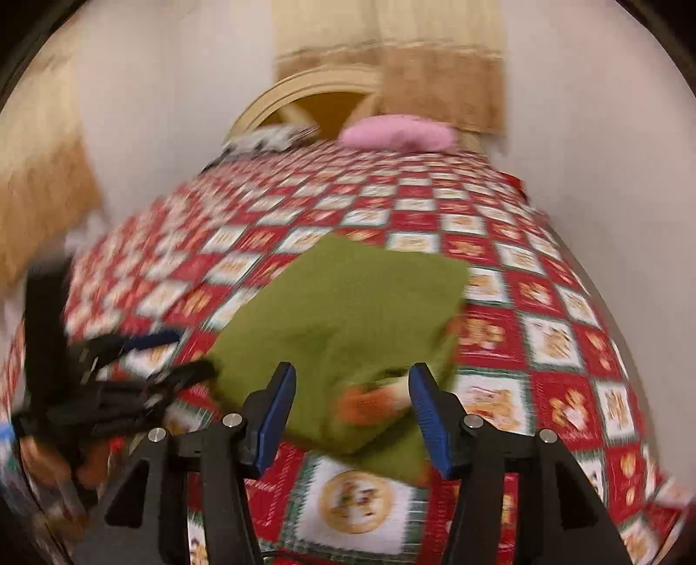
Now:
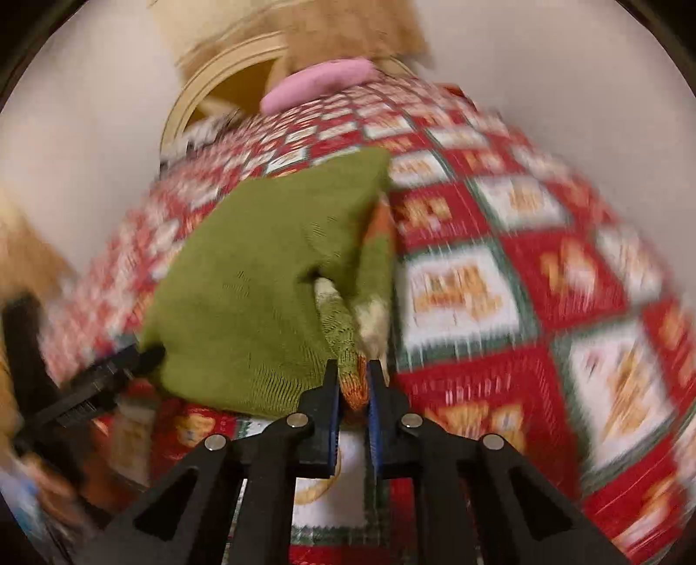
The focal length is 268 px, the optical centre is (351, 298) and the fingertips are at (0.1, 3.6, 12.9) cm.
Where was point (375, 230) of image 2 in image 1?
[443, 343]
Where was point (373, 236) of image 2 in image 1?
[441, 348]
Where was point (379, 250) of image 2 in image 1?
[442, 359]
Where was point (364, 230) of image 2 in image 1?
[437, 342]
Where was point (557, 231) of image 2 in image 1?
[571, 375]
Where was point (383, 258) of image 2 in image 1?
[443, 366]
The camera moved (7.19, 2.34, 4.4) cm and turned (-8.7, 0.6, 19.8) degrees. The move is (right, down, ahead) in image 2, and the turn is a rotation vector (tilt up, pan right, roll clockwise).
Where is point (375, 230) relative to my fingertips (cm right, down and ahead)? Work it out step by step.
Same point in image 1: (443, 343)
Lens distortion: too large to triangulate
Depth ≈ 18.1 cm
Right of the camera = (x - centre x) * depth / focal length = (375 - 351) * 18.1 / 268 = 1.6 cm
Down from the camera = (y - centre y) * depth / focal length = (230 - 298) * 18.1 / 268 = -4.6 cm
From the fingertips = (right, down, depth) - fingertips = (1.6, -4.6, 18.1) - (0.1, 3.6, 12.9) = (1.5, -8.2, 5.2) cm
Between the fingers? no
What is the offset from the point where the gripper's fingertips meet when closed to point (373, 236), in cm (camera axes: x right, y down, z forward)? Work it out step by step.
Same point in image 1: (441, 348)
Lens distortion: too large to triangulate
Depth ≈ 17.8 cm
Right of the camera = (x - centre x) * depth / focal length = (373 - 351) * 17.8 / 268 = 1.5 cm
Down from the camera = (y - centre y) * depth / focal length = (236 - 298) * 17.8 / 268 = -4.1 cm
From the fingertips = (right, down, depth) - fingertips = (1.5, -4.1, 17.8) - (0.1, 3.6, 12.9) = (1.4, -7.7, 4.9) cm
Between the fingers? no
